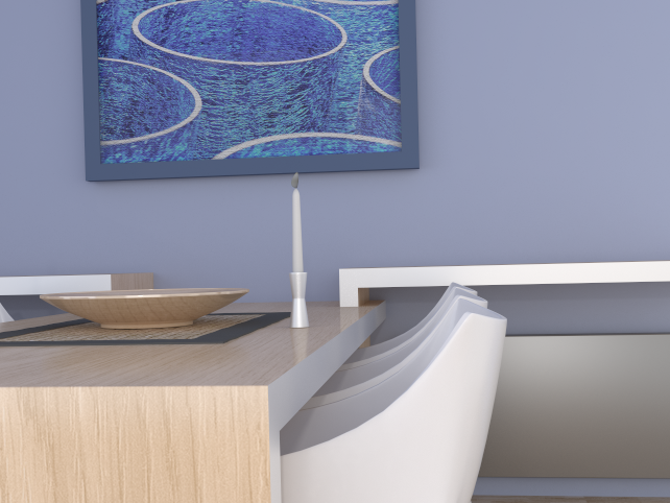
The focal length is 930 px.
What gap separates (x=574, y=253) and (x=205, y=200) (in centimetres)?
137

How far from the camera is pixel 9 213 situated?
3.59 m

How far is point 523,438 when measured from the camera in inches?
129

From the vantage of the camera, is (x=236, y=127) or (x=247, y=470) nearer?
(x=247, y=470)

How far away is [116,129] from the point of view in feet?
11.4

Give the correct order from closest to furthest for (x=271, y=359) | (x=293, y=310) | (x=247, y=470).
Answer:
(x=247, y=470) < (x=271, y=359) < (x=293, y=310)

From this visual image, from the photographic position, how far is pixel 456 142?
3.39 meters

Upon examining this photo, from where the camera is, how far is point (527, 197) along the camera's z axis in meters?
3.36

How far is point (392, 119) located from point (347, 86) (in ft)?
0.68

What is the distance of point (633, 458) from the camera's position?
10.6 feet

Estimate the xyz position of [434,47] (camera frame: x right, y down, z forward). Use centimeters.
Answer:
(36, -74, 341)

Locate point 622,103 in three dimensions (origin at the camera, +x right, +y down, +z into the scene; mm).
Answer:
(1018, -523, 3327)

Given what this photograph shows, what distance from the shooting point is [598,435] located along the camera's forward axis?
325cm

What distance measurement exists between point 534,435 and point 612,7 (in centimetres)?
154

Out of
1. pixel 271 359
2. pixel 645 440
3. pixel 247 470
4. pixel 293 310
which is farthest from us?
pixel 645 440

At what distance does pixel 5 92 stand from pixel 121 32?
54 cm

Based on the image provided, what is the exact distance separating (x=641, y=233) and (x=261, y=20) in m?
1.57

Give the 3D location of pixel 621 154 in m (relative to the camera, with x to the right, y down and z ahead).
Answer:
(1.02, -0.34, 3.33)

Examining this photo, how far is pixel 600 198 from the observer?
333cm

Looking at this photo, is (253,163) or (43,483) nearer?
(43,483)

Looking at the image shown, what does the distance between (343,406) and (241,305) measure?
162 cm

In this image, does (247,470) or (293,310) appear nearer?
(247,470)

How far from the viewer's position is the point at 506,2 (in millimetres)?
3376
